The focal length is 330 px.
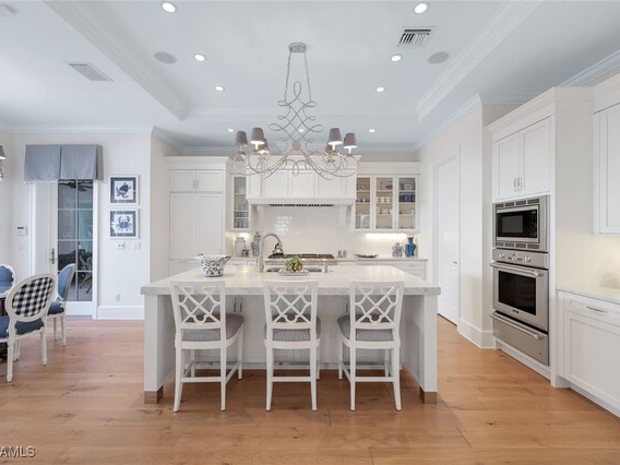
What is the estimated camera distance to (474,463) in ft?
6.21

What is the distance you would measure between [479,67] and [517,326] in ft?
8.18

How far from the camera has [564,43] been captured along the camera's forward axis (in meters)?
2.70

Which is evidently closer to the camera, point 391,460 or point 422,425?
point 391,460

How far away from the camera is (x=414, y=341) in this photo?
2800 mm

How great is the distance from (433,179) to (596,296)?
10.0ft

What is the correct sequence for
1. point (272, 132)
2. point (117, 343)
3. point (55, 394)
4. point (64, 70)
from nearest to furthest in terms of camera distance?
point (55, 394) → point (64, 70) → point (117, 343) → point (272, 132)

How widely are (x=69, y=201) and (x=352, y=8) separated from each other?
485 centimetres

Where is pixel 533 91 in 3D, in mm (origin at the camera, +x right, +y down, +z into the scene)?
(2448, -1551, 3586)

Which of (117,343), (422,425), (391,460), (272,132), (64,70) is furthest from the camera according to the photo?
(272,132)

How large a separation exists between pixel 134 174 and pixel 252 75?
2.52m

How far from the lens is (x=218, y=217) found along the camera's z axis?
525cm

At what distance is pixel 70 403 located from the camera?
2523mm

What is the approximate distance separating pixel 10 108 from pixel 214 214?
2.83 m

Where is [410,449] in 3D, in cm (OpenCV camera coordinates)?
(62, 133, 200)

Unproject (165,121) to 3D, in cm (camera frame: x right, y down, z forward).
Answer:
(-203, -156, 457)

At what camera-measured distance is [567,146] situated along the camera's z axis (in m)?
2.76

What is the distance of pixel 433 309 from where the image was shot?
2.55 metres

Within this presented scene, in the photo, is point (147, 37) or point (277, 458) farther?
point (147, 37)

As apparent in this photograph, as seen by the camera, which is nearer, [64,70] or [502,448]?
[502,448]

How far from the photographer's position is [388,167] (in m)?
5.66

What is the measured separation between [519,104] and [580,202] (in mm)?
1540

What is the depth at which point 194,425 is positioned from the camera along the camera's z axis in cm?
224
